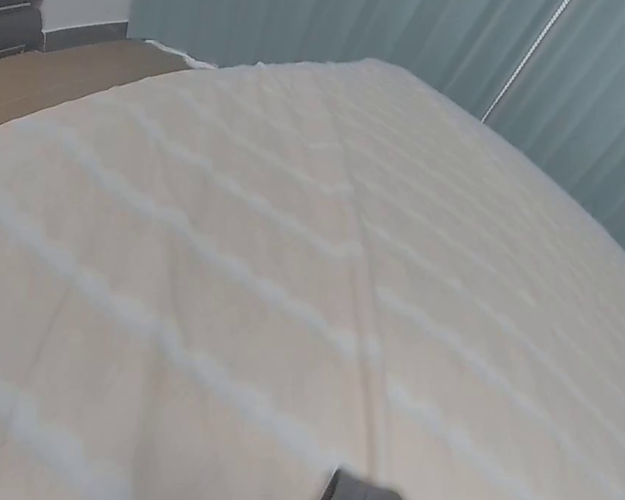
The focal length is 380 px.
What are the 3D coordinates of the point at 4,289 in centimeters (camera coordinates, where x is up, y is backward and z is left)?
(-1.0, -16.5, 15.8)

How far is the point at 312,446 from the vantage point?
0.172 m

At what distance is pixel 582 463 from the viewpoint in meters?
0.255

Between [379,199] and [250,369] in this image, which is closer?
[250,369]

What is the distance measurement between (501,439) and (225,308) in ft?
0.678

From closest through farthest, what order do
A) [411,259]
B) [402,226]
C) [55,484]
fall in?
[55,484] → [411,259] → [402,226]

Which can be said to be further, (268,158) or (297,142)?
(297,142)

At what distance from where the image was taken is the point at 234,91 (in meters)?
0.463

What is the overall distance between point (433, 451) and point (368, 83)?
757mm

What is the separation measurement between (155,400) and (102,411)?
2.5 centimetres

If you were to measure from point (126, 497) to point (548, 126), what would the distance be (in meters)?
1.600

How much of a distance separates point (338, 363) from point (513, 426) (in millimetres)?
149

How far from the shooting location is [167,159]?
0.304 m

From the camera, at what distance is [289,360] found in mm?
207

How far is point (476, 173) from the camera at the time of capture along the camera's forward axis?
2.146 ft

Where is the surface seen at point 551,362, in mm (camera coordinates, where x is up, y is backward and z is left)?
(-96, -335, -237)

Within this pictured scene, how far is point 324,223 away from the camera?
12.68 inches

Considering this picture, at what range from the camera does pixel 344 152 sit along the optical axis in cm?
45.1

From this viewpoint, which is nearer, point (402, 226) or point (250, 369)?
point (250, 369)

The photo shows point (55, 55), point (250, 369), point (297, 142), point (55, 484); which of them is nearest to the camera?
point (55, 484)

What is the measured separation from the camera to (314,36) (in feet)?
5.057

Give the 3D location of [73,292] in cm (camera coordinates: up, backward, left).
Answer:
(-1.6, -18.2, 12.5)

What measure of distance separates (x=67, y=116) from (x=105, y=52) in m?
1.680
